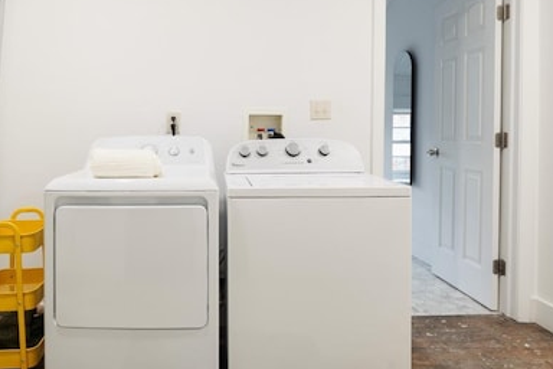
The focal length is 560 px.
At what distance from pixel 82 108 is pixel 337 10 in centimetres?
143

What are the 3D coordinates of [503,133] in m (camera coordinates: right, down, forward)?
(1.25, -0.28, 3.34)

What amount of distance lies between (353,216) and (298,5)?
147 cm

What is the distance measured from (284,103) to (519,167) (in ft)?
4.35

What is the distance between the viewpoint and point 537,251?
326cm

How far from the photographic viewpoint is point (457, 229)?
12.7 ft

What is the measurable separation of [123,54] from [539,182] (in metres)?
2.33

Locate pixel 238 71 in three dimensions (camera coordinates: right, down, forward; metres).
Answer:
(-0.20, -0.59, 2.97)

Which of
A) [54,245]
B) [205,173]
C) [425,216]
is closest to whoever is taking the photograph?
[54,245]

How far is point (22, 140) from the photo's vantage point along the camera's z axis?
2.81 m

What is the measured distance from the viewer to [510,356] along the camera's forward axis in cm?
274

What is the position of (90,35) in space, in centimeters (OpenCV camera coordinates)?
(-97, -78, 286)

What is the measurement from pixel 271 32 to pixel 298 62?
8.4 inches

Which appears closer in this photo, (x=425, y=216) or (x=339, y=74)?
(x=339, y=74)

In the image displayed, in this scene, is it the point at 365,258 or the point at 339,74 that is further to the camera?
the point at 339,74

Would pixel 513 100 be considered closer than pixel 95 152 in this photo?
No

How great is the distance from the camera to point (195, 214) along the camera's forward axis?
193 cm

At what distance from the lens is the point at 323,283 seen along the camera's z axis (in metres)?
1.99

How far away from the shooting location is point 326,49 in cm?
303

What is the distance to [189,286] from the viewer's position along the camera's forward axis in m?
1.94

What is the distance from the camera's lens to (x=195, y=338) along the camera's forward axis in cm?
196

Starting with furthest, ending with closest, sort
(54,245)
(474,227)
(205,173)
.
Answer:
(474,227)
(205,173)
(54,245)

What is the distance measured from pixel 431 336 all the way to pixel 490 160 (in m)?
1.09
